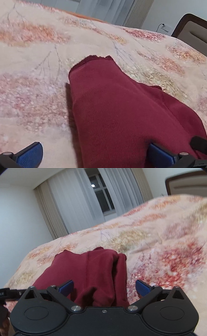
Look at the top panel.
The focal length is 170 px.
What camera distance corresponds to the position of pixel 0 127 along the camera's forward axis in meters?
0.149

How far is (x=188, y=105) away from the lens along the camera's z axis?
0.410 m

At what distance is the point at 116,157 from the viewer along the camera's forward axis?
12.7 cm

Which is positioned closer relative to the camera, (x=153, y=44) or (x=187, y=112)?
(x=187, y=112)

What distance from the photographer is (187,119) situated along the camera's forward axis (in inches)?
10.57

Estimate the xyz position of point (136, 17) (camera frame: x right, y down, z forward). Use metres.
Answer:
(0.618, -1.259, 2.889)

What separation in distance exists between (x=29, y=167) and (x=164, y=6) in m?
2.968

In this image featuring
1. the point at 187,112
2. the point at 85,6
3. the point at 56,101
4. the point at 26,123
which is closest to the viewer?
the point at 26,123

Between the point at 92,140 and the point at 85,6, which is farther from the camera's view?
the point at 85,6

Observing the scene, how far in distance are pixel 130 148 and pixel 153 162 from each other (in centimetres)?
2.4

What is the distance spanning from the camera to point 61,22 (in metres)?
0.543

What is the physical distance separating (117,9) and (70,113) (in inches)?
113.35

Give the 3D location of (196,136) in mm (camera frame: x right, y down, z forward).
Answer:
(141, 75, 209)

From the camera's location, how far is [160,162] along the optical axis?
0.358ft

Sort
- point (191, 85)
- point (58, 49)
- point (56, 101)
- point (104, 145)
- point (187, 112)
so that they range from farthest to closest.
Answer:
point (191, 85), point (58, 49), point (187, 112), point (56, 101), point (104, 145)

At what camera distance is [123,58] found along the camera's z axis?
48.1cm

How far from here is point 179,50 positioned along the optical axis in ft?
2.761

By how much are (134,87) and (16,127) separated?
155mm

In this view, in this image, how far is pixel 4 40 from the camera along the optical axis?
31.6cm

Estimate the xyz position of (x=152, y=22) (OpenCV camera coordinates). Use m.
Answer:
(0.873, -1.121, 2.727)

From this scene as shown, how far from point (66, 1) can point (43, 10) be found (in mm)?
2197

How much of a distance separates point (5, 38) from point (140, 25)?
9.834 ft

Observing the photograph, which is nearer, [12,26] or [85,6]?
[12,26]
